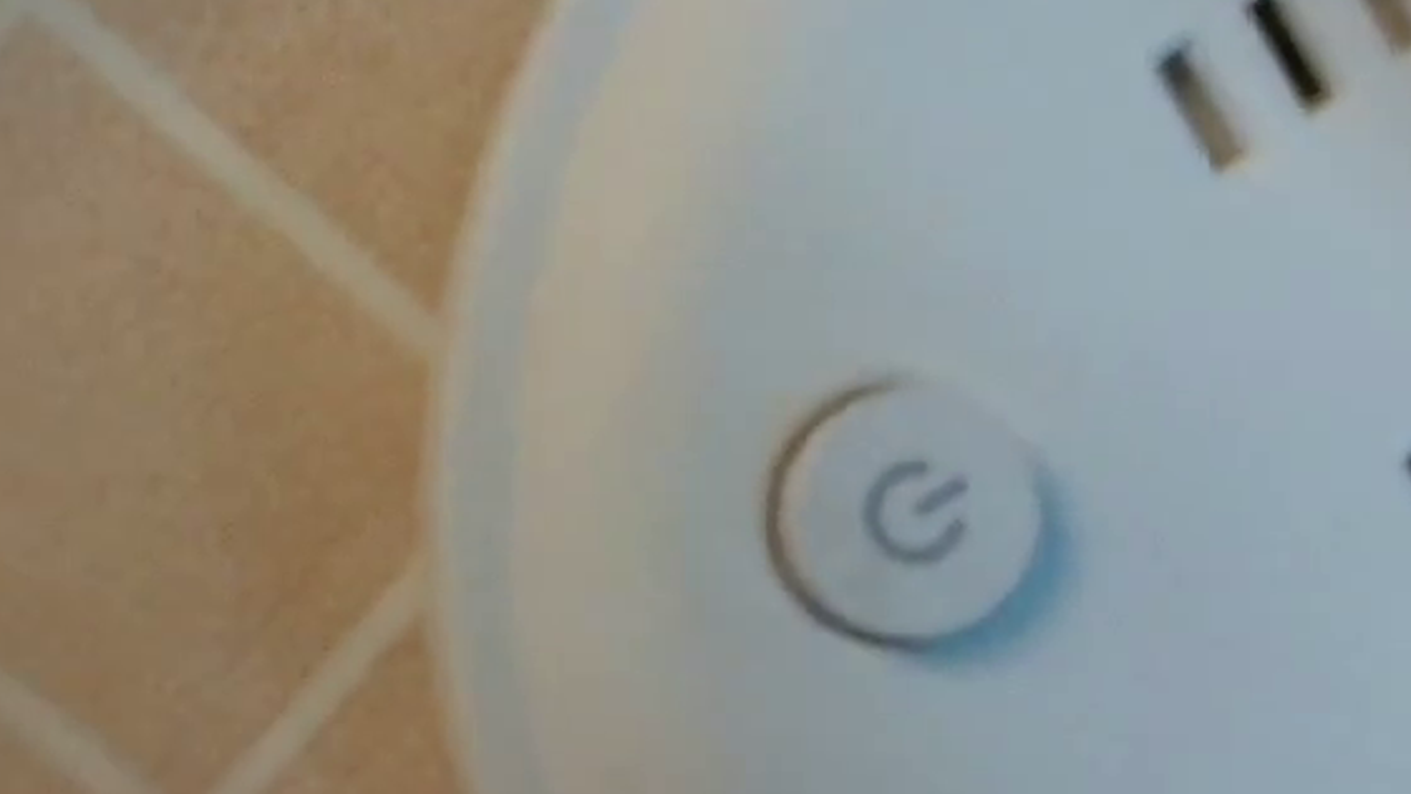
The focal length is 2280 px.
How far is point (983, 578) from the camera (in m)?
0.134
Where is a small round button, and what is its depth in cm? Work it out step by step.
Pixel: (910, 512)
Opposite edges: (809, 429), (1004, 605)
Size in the image = √((1004 − 809)² + (605 − 429)²) = 263 px
Physical size ≈ 1.6 cm
Depth = focal length × physical size ÷ size in the image = 2280 × 1.6 ÷ 263 = 13.9 cm
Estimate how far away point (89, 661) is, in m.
0.163
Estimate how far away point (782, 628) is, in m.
0.136
